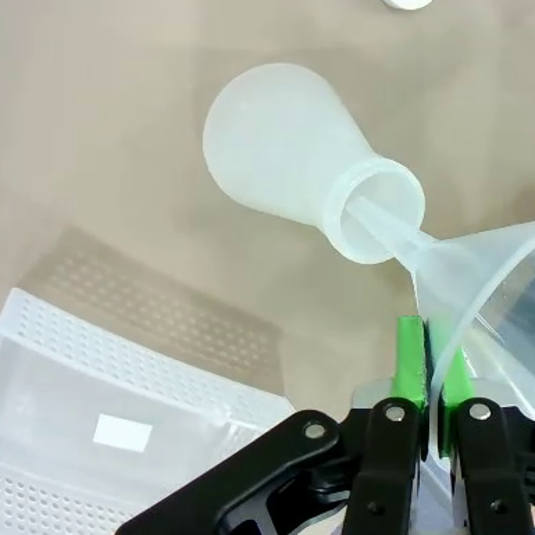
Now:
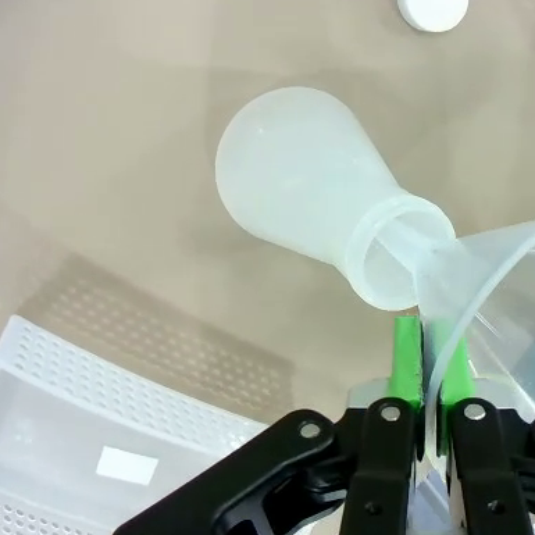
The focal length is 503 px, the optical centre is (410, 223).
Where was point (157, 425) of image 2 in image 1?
[153, 388]
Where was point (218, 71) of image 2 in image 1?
[205, 50]
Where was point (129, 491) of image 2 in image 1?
[125, 458]
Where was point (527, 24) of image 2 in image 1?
[499, 1]
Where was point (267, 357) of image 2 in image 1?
[255, 322]
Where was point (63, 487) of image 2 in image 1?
[62, 457]
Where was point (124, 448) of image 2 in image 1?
[120, 415]
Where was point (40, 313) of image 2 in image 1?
[40, 285]
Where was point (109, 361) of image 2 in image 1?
[105, 330]
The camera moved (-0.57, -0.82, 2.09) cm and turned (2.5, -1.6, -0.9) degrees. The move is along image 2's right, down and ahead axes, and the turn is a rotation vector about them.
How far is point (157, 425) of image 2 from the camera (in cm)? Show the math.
Same point in image 1: (153, 388)
Lens distortion: too large to triangulate
Depth ≈ 28.1 cm
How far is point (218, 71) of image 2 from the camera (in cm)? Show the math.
Same point in image 1: (205, 50)
Lens distortion: too large to triangulate
Depth ≈ 29.1 cm
